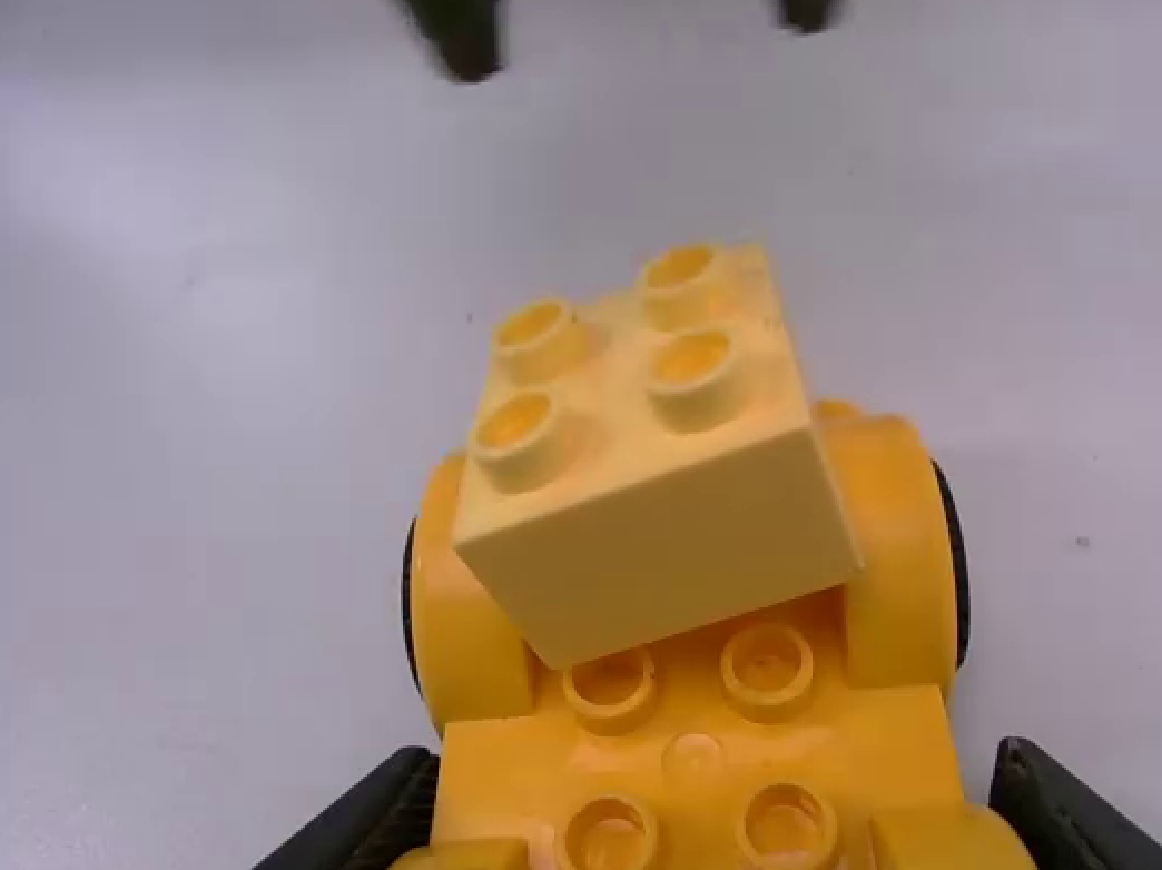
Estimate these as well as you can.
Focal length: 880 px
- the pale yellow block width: 3.2 cm
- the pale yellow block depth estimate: 7.5 cm
